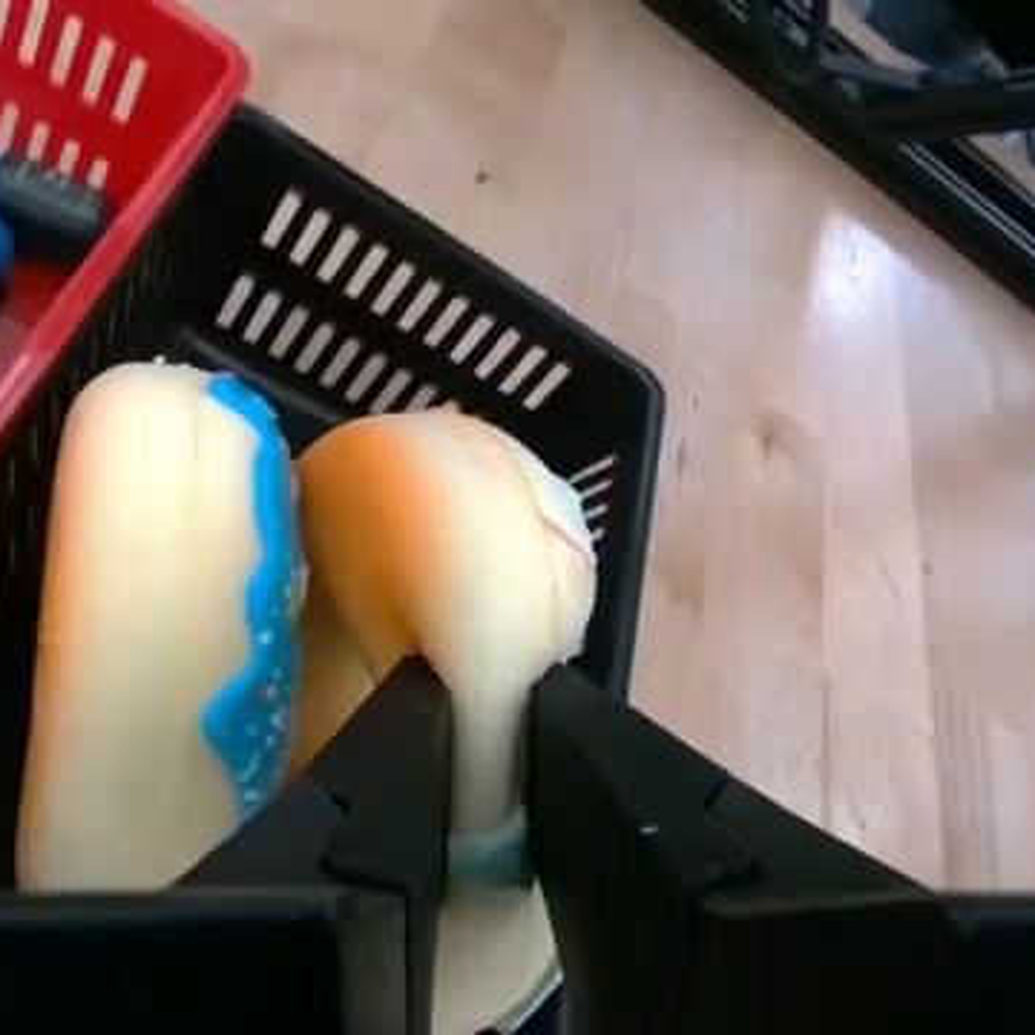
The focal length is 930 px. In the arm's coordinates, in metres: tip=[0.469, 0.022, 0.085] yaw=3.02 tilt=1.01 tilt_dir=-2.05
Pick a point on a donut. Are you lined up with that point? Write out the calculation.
Donut: pixel (426, 622)
Spot straight below the gripper: (476, 689)
Error right in the image: about -0.011 m
Error up in the image: about 0.003 m
Image right, in the arm's axes = (cos(yaw), sin(yaw)) = (cos(3.02), sin(3.02)) = (-0.993, 0.121)
Image up, in the arm's axes = (-sin(yaw), cos(yaw)) = (-0.121, -0.993)
Move = error right * image right + error up * image up = -0.011 * (-0.993, 0.121) + 0.003 * (-0.121, -0.993) = (0.011, -0.004) m
Target = tip + move = (0.469, 0.022) + (0.011, -0.004) = (0.480, 0.018) m
Length of the move = sqrt(0.011^2 + (-0.004)^2) = 0.012 m
Lined up (within 0.02 m)? 0.012 < 0.02, so yes
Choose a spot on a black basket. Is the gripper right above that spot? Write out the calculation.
Black basket: pixel (412, 317)
Spot straight below the gripper: (476, 689)
Error right in the image: about 0.016 m (measured parallel to the ground, though from here the point appears left of the landing spot)
Error up in the image: about 0.104 m
Image right, in the arm's axes = (cos(yaw), sin(yaw)) = (cos(3.02), sin(3.02)) = (-0.993, 0.121)
Image up, in the arm's axes = (-sin(yaw), cos(yaw)) = (-0.121, -0.993)
Move = error right * image right + error up * image up = 0.016 * (-0.993, 0.121) + 0.104 * (-0.121, -0.993) = (-0.028, -0.101) m
Target = tip + move = (0.469, 0.022) + (-0.028, -0.101) = (0.441, -0.079) m
Length of the move = sqrt((-0.028)^2 + (-0.101)^2) = 0.105 m
Lined up (within 0.02 m)? 0.105 >= 0.02, so no
